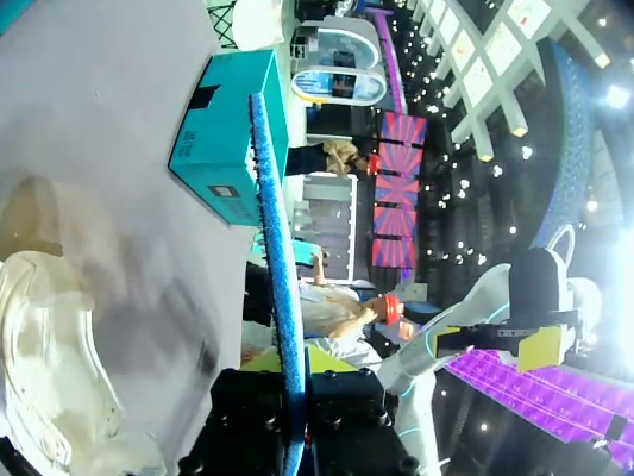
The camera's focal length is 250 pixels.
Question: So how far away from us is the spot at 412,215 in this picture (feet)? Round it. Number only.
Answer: 22

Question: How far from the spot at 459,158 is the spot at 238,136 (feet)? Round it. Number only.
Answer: 21

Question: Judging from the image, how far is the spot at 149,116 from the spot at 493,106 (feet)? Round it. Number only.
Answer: 19

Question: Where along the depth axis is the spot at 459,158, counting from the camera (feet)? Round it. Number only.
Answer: 17

